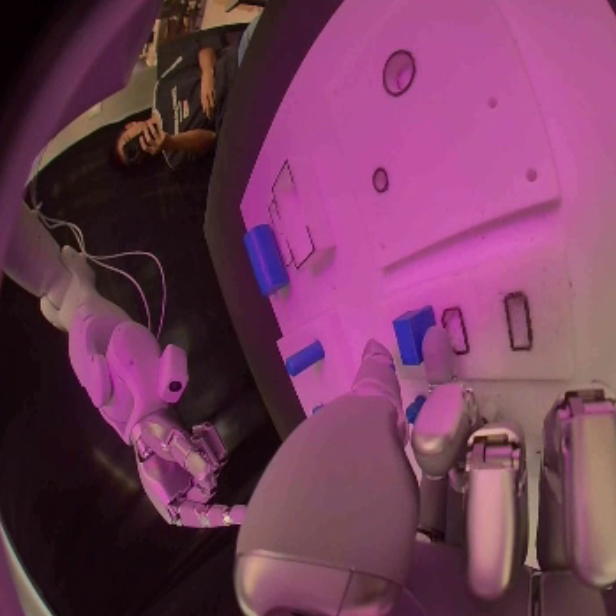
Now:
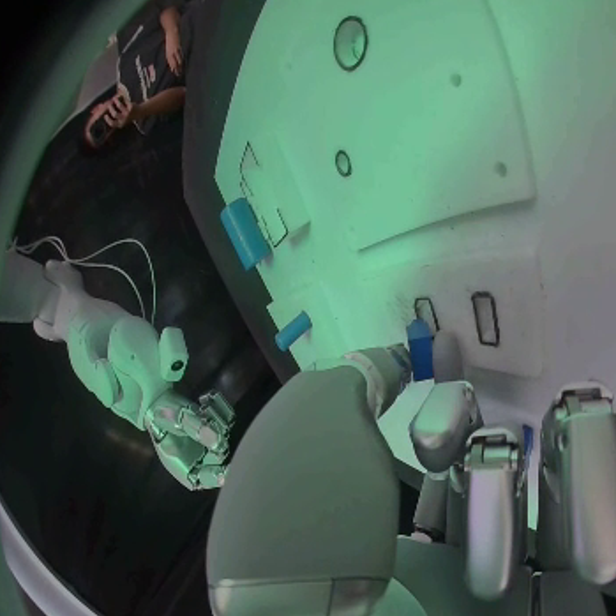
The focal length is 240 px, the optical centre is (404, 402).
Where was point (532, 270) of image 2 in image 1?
[560, 267]
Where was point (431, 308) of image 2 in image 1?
[460, 318]
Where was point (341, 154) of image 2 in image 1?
[379, 171]
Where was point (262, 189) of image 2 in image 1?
[290, 213]
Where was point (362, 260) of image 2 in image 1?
[388, 279]
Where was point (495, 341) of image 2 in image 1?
[527, 345]
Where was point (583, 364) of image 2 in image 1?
[612, 360]
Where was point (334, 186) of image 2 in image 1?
[368, 203]
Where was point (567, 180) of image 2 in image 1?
[585, 184]
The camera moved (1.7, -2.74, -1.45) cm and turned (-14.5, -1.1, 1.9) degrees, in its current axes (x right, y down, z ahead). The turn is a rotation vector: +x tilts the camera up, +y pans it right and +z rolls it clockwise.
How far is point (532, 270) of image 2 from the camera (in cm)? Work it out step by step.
Same point in image 1: (560, 267)
Lens distortion: too large to triangulate
Estimated depth ≈ 8.6 cm
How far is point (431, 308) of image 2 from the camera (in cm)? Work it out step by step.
Same point in image 1: (460, 318)
Lens distortion: too large to triangulate
Estimated depth ≈ 12.8 cm
